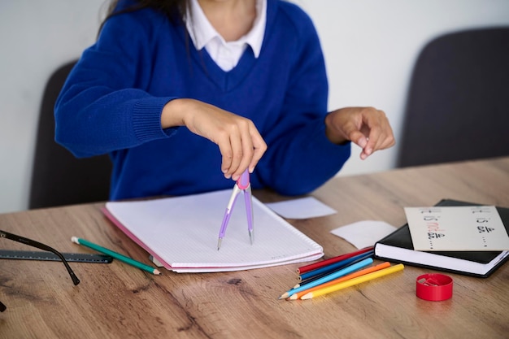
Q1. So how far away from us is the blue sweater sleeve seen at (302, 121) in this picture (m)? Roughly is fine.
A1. 1.9 meters

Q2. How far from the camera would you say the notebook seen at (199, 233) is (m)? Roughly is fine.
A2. 1.5 meters

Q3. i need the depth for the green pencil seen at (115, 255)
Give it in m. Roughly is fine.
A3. 1.4 meters

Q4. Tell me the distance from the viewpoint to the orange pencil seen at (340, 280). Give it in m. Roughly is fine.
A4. 1.4 meters

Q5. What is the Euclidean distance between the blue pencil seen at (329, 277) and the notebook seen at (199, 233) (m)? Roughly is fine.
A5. 0.2 meters

